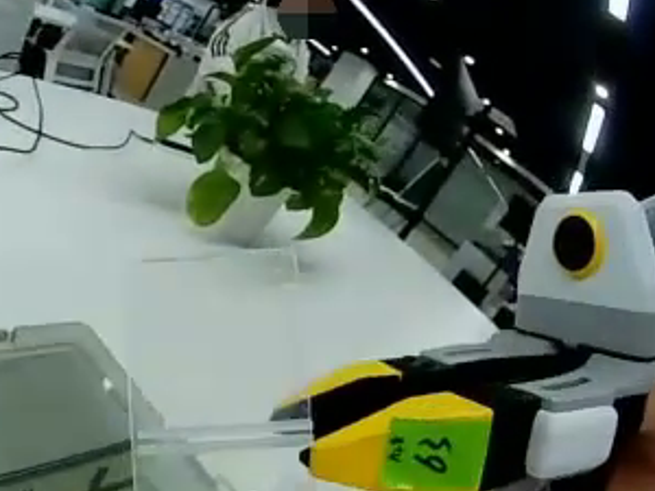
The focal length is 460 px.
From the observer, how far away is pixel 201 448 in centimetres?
11.2

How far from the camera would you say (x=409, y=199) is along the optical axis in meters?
2.140

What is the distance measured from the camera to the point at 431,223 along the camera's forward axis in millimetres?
6124

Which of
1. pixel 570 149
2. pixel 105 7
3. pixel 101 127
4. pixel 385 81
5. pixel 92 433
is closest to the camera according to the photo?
pixel 92 433

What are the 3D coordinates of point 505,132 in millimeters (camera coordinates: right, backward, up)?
(2355, -5576, 1495)

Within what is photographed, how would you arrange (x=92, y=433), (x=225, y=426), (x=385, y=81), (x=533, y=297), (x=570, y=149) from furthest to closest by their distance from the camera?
(x=385, y=81) > (x=570, y=149) > (x=92, y=433) > (x=533, y=297) > (x=225, y=426)

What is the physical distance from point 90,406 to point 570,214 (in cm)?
29.8

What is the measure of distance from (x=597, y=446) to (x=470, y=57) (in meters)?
5.502

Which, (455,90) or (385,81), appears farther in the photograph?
(385,81)

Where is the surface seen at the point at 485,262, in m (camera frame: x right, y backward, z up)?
(2.043, -5.673, -0.172)

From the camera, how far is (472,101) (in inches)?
81.91

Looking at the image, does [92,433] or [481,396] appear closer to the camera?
[481,396]

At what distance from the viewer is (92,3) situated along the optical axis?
3.021 meters

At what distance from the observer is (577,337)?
17.2cm

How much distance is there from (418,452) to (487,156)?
6278 mm

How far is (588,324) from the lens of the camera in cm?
16.6

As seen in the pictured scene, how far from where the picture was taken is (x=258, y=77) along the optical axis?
677 mm

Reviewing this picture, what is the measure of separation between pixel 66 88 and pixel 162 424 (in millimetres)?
1148

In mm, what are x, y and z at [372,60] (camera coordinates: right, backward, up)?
(657, -5555, 2358)

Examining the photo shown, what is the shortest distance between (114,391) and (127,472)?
0.203ft

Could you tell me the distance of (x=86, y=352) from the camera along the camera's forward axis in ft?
0.995

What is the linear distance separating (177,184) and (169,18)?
195.26 inches

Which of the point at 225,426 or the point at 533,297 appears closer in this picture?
the point at 225,426
